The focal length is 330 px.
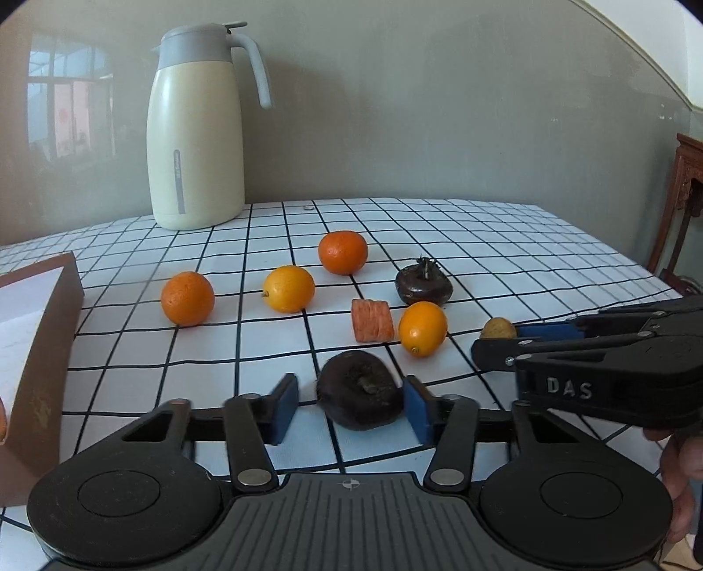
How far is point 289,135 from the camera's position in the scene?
46.4 centimetres

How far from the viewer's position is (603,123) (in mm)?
555

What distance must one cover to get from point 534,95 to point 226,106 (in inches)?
23.21

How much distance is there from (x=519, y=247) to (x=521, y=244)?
17 mm

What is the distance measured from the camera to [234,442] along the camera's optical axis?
0.074 m

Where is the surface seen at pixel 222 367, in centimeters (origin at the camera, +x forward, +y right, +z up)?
(18.7, -7.9, -3.9)

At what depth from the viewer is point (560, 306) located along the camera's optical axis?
0.269 meters

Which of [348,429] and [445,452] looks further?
[348,429]

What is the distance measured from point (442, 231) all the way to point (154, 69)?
1.681 ft

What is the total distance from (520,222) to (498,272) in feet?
0.797

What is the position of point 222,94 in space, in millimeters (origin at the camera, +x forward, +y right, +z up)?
(319, -158, 256)

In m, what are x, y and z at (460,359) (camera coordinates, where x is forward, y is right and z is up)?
(0.205, 0.071, -0.036)

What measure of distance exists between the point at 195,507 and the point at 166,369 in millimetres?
158

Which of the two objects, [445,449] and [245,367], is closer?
[445,449]

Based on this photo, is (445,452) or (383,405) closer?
(445,452)

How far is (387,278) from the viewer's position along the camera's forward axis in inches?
11.60

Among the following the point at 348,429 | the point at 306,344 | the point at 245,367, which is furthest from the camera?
the point at 306,344

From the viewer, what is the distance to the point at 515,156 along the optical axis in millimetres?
566

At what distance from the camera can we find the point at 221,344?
205mm

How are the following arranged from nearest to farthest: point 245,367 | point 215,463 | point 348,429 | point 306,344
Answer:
point 215,463, point 348,429, point 245,367, point 306,344

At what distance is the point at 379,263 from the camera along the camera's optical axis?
1.052 ft

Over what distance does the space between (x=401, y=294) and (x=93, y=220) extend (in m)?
0.545

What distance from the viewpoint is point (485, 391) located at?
0.180m
